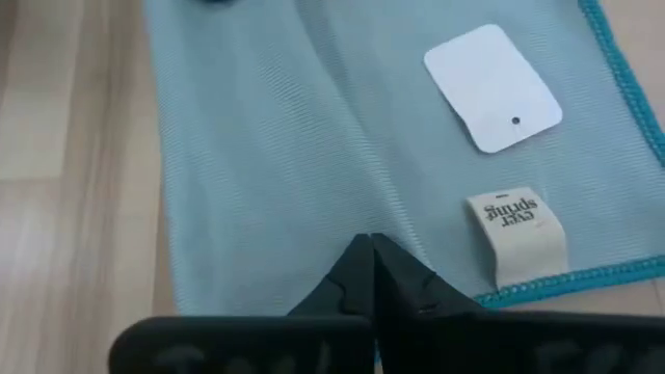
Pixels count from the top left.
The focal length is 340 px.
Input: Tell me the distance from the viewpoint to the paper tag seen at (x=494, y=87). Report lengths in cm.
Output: 13.2 centimeters
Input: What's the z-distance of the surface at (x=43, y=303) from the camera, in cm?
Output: 12.7 centimeters
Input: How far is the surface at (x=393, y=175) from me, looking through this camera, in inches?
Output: 5.0 inches
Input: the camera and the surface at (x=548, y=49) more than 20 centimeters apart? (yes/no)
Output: no
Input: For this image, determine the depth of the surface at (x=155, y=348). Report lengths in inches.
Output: 1.4 inches
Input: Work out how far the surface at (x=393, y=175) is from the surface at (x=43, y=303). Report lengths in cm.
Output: 14.1 centimeters
